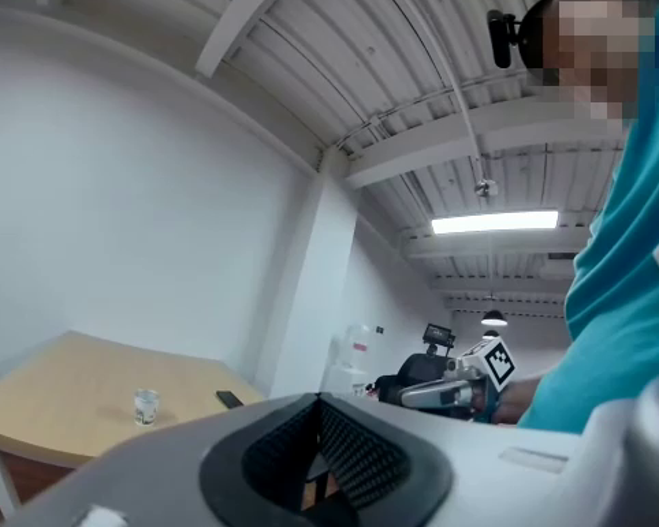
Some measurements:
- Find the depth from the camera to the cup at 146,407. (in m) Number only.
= 0.3
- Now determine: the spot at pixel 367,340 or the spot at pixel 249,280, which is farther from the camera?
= spot at pixel 367,340
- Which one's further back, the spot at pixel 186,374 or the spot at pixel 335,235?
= spot at pixel 335,235
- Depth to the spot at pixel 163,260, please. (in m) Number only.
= 1.1
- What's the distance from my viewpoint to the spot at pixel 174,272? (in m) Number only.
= 1.1
